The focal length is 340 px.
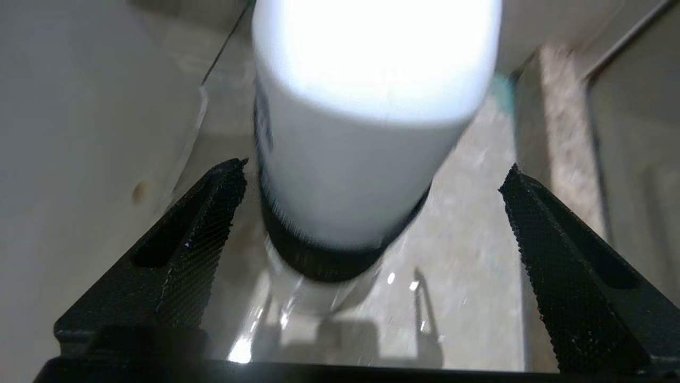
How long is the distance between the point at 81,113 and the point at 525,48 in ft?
1.222

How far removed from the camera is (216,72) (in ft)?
1.074

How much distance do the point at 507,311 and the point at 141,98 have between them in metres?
0.294

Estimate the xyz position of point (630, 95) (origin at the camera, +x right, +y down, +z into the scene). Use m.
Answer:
(0.235, -0.076, 0.271)

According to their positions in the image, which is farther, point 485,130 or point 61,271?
point 485,130

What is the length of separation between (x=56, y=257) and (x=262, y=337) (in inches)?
4.95

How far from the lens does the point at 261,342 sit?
224 millimetres

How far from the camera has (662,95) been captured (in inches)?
10.02

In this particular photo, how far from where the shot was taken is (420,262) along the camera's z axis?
0.260 metres

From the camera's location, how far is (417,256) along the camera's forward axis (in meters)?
0.262

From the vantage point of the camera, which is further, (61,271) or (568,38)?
(568,38)

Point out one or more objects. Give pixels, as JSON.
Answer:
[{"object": "white bottle", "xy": [367, 132]}]

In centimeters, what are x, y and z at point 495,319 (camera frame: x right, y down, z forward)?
(11.3, 9.4, 24.3)

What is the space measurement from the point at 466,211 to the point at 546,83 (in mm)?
152

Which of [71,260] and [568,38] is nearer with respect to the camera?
[71,260]

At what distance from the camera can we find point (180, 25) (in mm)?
352

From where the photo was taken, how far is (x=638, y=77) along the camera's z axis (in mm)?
269

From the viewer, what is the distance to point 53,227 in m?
0.175
